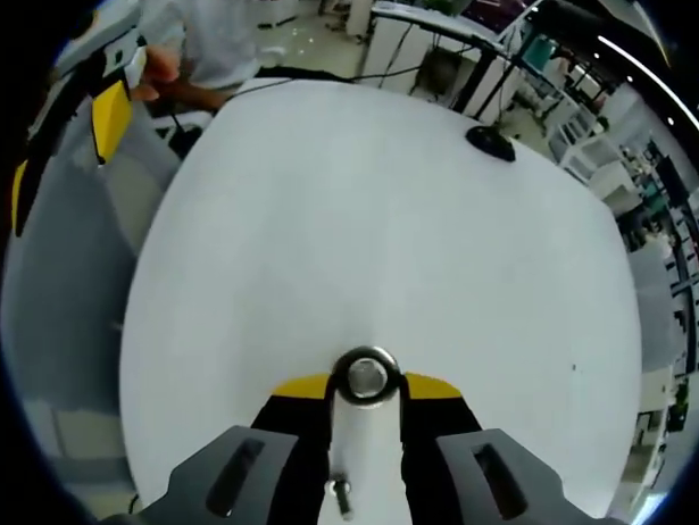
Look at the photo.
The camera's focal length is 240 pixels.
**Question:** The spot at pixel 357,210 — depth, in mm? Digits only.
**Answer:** 248

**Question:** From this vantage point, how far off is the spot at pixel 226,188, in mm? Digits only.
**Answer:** 238

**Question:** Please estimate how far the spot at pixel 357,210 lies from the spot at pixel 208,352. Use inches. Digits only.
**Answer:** 7.9

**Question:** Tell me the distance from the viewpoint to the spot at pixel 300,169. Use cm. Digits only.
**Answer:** 25.9

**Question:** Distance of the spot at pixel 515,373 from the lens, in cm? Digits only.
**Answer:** 20.4

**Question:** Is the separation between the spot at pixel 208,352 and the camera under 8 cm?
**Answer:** no

